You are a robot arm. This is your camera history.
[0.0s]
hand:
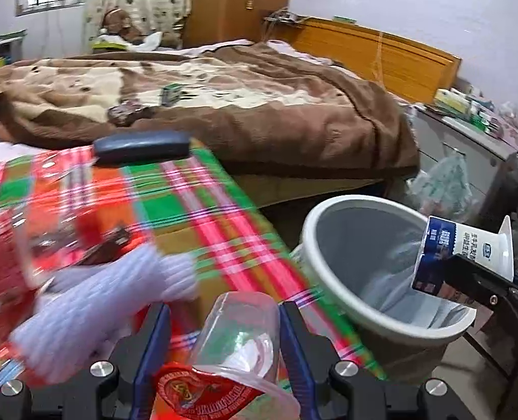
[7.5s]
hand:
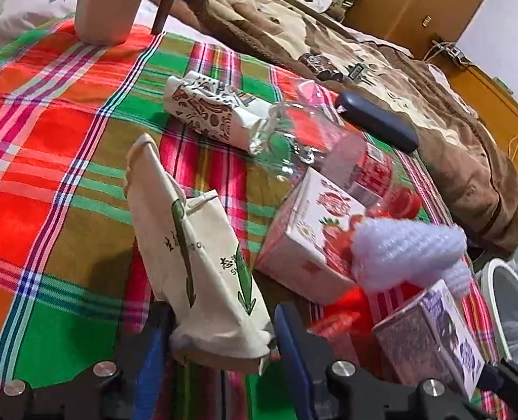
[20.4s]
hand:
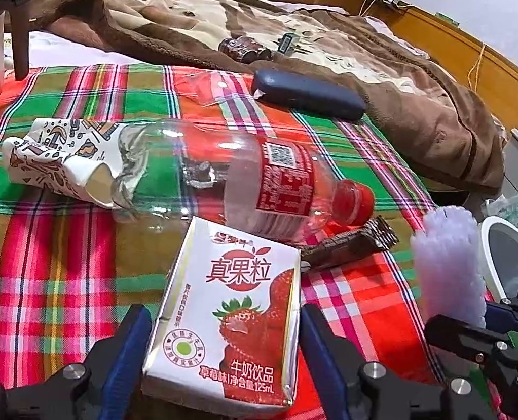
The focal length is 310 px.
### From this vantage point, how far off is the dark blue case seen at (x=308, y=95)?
339 millimetres

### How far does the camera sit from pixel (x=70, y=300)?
123 millimetres

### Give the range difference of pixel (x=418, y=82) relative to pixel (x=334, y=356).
906 millimetres

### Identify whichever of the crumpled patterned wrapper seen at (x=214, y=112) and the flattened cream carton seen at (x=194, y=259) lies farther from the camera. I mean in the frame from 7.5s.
The crumpled patterned wrapper

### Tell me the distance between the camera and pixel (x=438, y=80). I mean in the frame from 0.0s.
1174 millimetres

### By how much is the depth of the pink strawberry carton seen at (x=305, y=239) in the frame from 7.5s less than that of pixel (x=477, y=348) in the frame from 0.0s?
649 millimetres

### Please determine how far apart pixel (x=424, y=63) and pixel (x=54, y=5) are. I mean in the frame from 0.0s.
2663 millimetres

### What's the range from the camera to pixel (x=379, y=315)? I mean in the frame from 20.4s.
173 millimetres

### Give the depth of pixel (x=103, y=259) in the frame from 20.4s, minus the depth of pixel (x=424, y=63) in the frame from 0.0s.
-1070 millimetres

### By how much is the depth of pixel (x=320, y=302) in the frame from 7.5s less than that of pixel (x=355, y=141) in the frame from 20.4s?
151 millimetres

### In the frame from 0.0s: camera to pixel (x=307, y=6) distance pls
1856 millimetres

